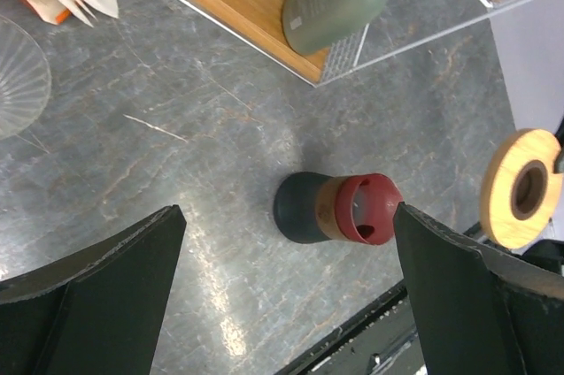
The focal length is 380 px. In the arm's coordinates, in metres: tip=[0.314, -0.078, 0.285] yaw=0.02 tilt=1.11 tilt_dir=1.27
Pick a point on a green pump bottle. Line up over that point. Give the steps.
Green pump bottle: at (327, 4)
Spot straight below the gripper: (142, 214)
Offset right in the picture ≈ 0.154 m
Offset up in the picture ≈ 0.221 m
Picture right, in the arm's axes = (cos(yaw), sin(yaw)) = (cos(0.02), sin(0.02)) = (1.000, 0.020)
Picture up, in the arm's axes = (-sin(yaw), cos(yaw)) = (-0.020, 1.000)
Move = offset right · picture right + offset up · picture up = 0.154 · (1.000, 0.020) + 0.221 · (-0.020, 1.000) = (0.150, 0.224) m
Goal = tip + move = (0.314, -0.078) + (0.150, 0.224) = (0.464, 0.146) m
Distance to move = √(0.150² + 0.224²) = 0.270 m
Lined up already (within 0.02 m)? 0.270 ≥ 0.02, so no
